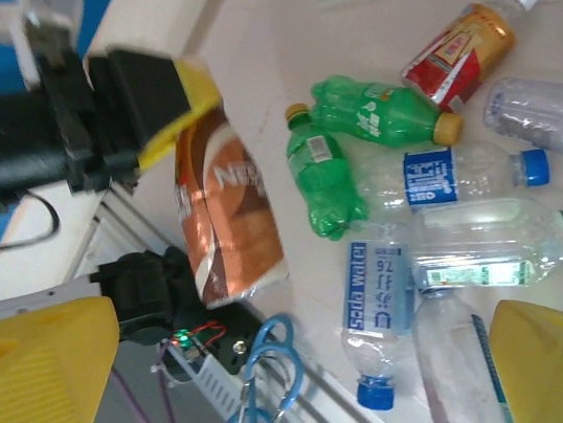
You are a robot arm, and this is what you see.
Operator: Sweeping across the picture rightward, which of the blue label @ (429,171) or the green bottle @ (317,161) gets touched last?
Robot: the blue label
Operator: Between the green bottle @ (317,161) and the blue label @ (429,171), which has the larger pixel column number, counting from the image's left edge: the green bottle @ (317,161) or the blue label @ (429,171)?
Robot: the blue label
